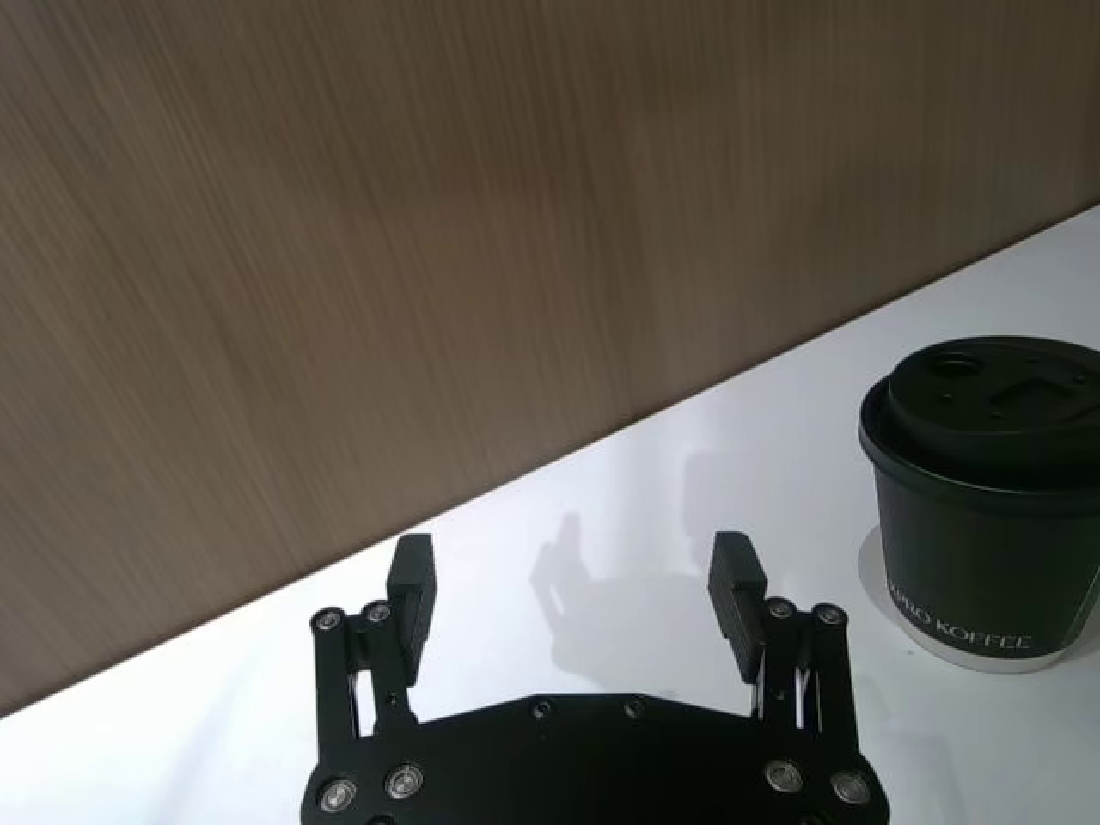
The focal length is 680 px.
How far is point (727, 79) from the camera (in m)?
0.39
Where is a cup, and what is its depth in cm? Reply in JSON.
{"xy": [989, 499], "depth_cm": 19.8}
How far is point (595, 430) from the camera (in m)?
0.45
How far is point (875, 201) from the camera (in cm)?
48.7
